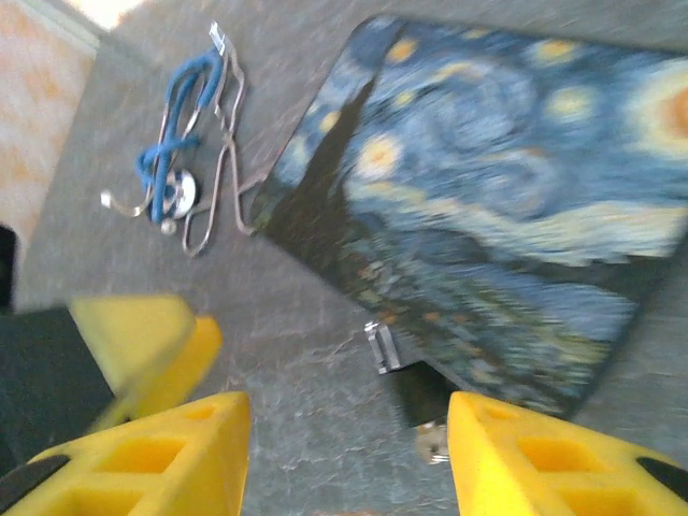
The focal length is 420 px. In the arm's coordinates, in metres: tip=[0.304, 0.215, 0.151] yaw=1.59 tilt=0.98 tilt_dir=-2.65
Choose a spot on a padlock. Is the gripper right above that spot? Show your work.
Padlock: pixel (417, 392)
Going straight down, the gripper lands at: (449, 415)
Gap right in the image ≈ -0.036 m
Gap up in the image ≈ 0.011 m
Image right, in the arm's axes = (cos(yaw), sin(yaw)) = (cos(1.59), sin(1.59)) = (-0.019, 1.000)
Image up, in the arm's axes = (-sin(yaw), cos(yaw)) = (-1.000, -0.019)
Move = gap right × image right + gap up × image up = -0.036 × (-0.019, 1.000) + 0.011 × (-1.000, -0.019) = (-0.010, -0.036) m
Target = tip + move = (0.304, 0.215) + (-0.010, -0.036) = (0.294, 0.179) m
Distance to move = √((-0.010)² + (-0.036)²) = 0.037 m
Lined up (within 0.02 m)? 0.037 ≥ 0.02, so no
